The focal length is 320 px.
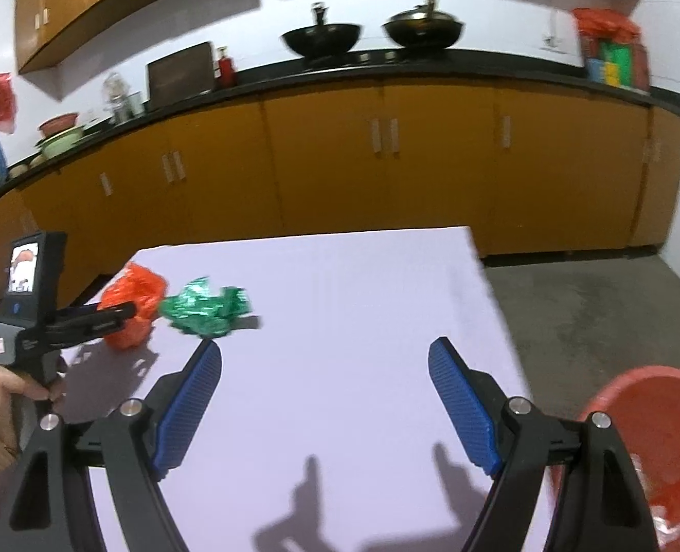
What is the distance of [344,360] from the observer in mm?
278

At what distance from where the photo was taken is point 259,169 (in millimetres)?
1010

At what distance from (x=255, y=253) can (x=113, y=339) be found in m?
0.24

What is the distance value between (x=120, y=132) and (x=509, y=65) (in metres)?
1.78

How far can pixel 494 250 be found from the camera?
43.96 inches

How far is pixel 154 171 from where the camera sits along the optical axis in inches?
40.43

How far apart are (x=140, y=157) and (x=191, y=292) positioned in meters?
1.02

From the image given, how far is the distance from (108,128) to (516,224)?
2.21 m

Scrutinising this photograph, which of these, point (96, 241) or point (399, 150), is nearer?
point (399, 150)

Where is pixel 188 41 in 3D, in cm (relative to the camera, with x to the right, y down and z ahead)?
(-77.8, -121.6, 116.0)

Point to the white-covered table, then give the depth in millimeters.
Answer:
(354,297), 351 millimeters

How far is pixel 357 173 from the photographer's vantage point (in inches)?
39.32

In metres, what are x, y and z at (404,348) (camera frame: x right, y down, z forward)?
(0.059, 0.066, 0.280)

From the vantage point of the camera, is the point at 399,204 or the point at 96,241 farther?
the point at 96,241

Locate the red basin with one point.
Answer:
(677, 435)

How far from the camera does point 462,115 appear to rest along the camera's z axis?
33.45 inches

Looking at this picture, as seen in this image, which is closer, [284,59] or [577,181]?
[577,181]

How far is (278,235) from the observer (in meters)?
1.15

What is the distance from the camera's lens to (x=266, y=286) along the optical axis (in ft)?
1.27
